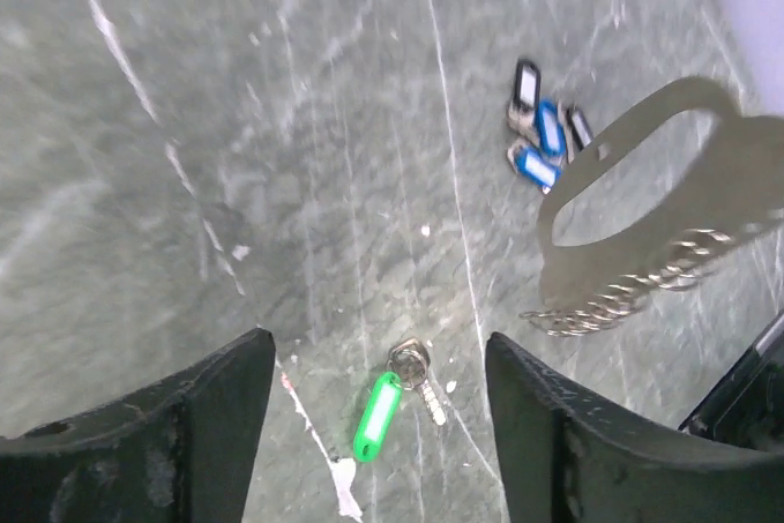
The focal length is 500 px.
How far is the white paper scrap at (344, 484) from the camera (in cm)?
25.0
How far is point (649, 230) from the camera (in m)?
0.21
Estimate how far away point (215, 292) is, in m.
0.24
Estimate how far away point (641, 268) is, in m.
0.22
